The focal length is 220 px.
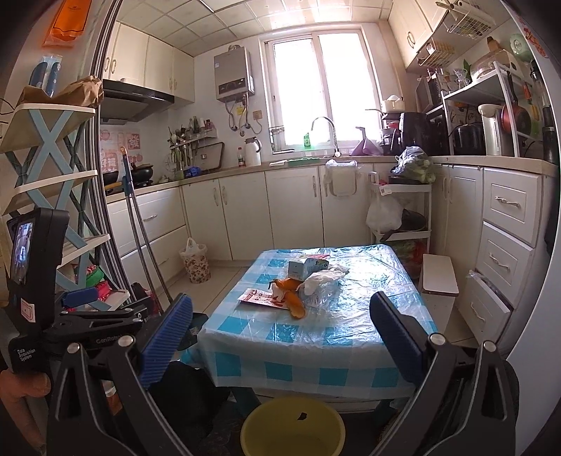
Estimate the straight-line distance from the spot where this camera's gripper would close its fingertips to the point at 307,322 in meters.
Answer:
0.35

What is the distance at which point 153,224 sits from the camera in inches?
53.91

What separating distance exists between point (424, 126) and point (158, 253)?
6.884 ft

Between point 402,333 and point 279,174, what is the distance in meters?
1.46

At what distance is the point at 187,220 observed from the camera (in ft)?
5.72

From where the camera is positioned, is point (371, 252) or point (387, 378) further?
point (371, 252)

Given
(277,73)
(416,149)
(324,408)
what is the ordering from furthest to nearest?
1. (277,73)
2. (416,149)
3. (324,408)

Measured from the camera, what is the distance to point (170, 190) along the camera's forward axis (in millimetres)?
1544

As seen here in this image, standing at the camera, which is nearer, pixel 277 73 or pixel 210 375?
pixel 210 375

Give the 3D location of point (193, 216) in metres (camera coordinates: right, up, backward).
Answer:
(-0.732, 0.156, -1.718)

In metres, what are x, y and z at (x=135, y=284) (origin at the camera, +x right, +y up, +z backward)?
(-0.697, -0.238, -0.846)

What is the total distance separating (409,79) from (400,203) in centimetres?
133.6

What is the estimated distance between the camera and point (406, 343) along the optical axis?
2.83 inches

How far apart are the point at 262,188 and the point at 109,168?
1395mm

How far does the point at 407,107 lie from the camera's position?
1432 mm

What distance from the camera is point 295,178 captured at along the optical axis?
4.724 ft

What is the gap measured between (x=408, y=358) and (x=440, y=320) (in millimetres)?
971

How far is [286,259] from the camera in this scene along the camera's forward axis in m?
0.77

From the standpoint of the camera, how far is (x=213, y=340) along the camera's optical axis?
0.41 metres

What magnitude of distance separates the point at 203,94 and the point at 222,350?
7.899 feet

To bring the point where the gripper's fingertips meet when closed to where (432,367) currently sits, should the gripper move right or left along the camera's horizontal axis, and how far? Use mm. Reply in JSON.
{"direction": "right", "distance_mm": 53}

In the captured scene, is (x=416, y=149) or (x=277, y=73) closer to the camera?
(x=416, y=149)

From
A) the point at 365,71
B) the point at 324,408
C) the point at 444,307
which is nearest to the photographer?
the point at 324,408

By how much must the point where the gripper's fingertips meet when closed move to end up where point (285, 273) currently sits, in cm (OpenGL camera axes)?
(1.4, -8.5, -54.1)

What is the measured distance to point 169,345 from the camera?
0.264ft

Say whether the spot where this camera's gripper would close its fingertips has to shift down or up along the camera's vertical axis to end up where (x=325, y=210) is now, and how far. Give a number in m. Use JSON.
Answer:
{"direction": "up", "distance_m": 0.201}

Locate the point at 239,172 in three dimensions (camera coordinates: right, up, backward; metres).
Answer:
(-0.301, 0.460, -1.516)
